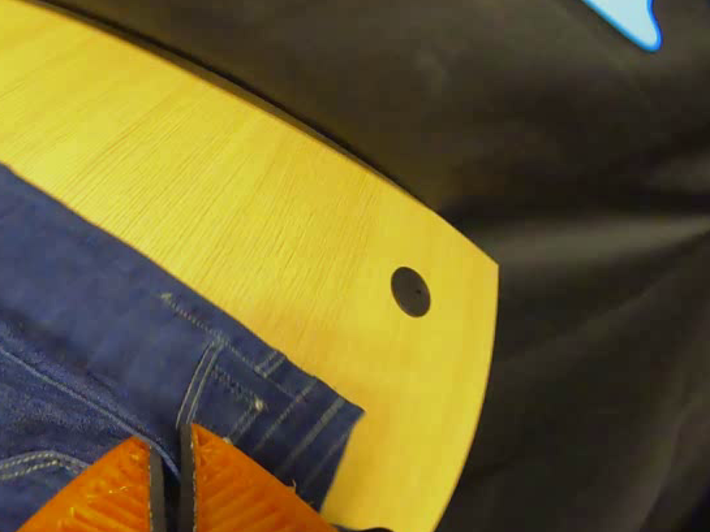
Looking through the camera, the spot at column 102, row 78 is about 30.0 cm away.
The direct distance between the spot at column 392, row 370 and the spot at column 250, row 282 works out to 14.8 cm.
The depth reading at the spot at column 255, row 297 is 30.1 cm.
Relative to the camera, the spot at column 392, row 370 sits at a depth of 34.9 cm.
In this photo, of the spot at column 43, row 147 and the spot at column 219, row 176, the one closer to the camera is the spot at column 43, row 147.
